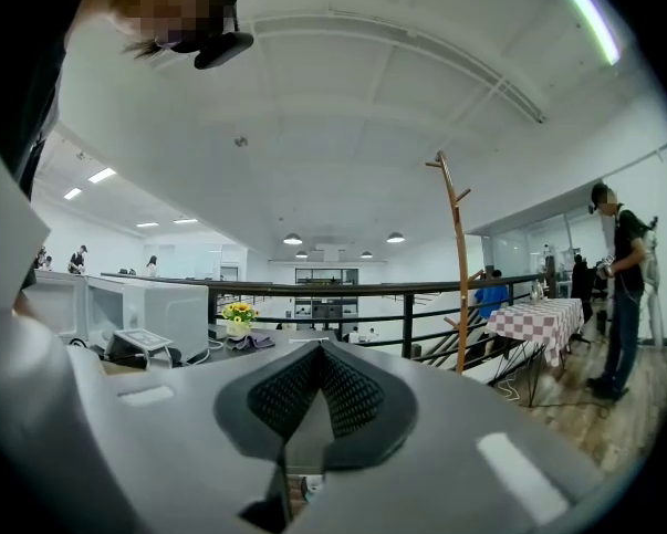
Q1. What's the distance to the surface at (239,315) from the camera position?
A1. 72.7 cm

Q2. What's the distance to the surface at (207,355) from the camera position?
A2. 47.3 cm

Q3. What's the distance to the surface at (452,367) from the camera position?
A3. 251.7 cm

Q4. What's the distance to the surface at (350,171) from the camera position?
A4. 337.2 cm

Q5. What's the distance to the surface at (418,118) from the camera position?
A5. 201.0 cm

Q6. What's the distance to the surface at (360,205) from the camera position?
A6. 454.5 cm

